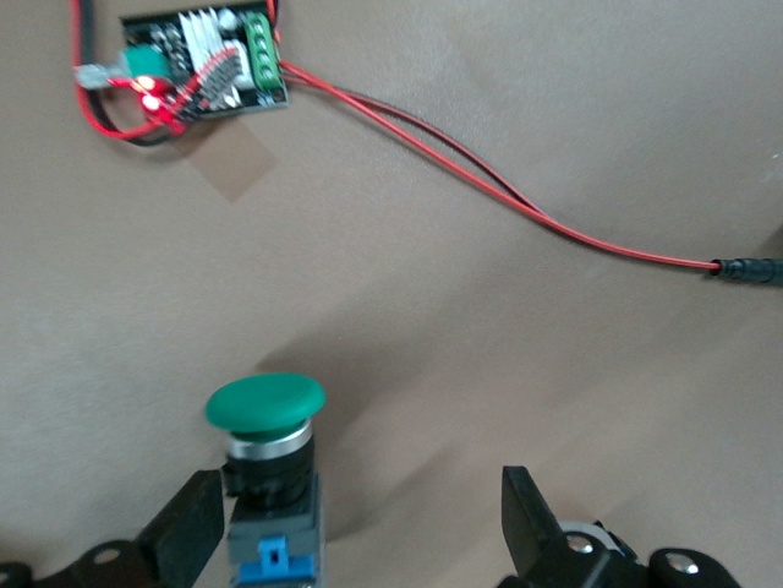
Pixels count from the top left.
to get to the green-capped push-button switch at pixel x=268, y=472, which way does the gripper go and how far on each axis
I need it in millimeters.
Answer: left 31, up 7 and back 10
